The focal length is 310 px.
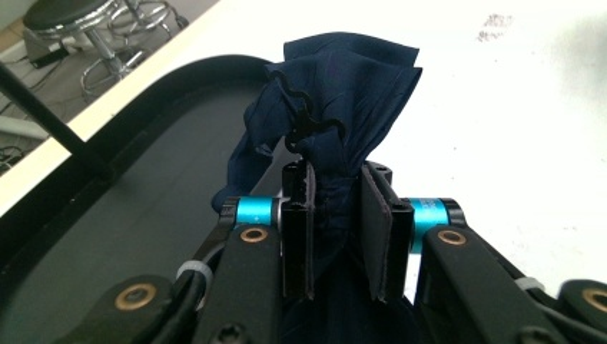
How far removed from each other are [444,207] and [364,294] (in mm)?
35

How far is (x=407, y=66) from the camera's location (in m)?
0.093

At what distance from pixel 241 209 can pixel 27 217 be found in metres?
0.236

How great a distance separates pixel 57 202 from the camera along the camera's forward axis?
24.0cm

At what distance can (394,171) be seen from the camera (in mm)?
226

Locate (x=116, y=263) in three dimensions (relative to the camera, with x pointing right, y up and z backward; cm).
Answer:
(-13.2, -6.4, -21.7)

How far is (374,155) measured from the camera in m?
0.236

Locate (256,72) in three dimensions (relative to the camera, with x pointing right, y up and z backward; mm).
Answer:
(-43, 92, -288)

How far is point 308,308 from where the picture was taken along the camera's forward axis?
0.090 meters

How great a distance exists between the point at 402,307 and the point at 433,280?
0.024m

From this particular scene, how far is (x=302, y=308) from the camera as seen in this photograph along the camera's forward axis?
8.9 cm

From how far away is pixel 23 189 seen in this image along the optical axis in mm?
294

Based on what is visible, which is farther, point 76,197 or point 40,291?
point 76,197

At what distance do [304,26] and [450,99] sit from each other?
0.608 ft

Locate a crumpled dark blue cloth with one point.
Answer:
(337, 92)

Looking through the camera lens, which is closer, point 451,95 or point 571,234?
point 571,234

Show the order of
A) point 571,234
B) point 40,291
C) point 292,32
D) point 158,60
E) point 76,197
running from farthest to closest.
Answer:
point 158,60 → point 292,32 → point 76,197 → point 40,291 → point 571,234

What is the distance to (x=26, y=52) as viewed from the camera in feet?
5.878
